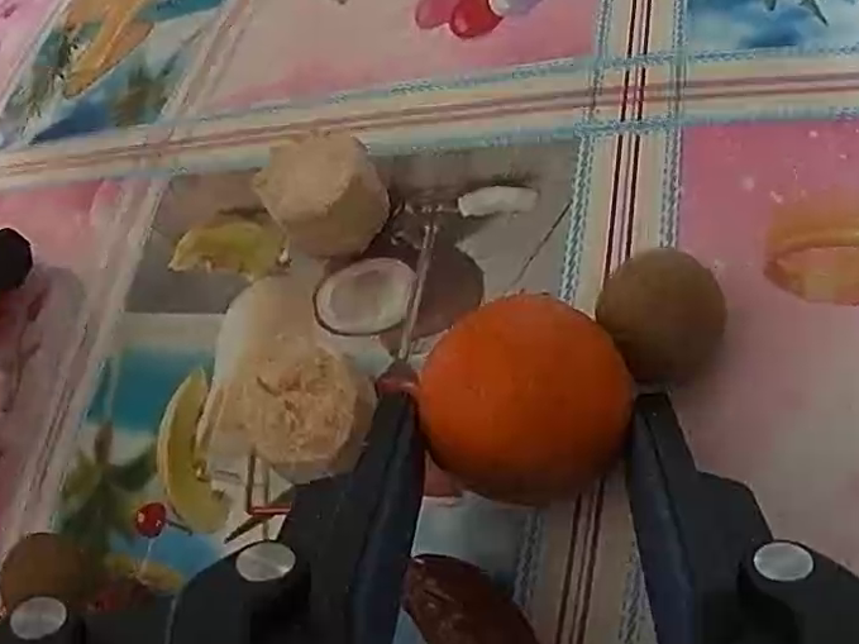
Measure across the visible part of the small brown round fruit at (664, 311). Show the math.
True span ≈ 2.3 cm
Edges: (630, 258), (703, 371)
Span in pixels = √((703 − 630)² + (371 − 258)²) = 135 px
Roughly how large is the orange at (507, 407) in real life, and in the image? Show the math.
True span ≈ 3.0 cm
Edges: (429, 441), (621, 360)
Span in pixels = √((621 − 429)² + (441 − 360)²) = 208 px
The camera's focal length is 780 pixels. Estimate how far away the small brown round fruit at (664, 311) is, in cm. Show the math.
Depth = focal length × true span / span in pixels = 780 × 2.3 / 135 = 13.3 cm
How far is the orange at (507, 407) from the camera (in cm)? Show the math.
Depth = focal length × true span / span in pixels = 780 × 3.0 / 208 = 11.2 cm
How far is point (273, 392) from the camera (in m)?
0.138
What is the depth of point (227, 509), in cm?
14.5
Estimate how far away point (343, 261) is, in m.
0.170
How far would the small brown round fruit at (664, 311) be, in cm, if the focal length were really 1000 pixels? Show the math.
Depth = focal length × true span / span in pixels = 1000 × 2.3 / 135 = 17.0 cm
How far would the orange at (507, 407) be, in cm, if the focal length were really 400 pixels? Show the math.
Depth = focal length × true span / span in pixels = 400 × 3.0 / 208 = 5.8 cm
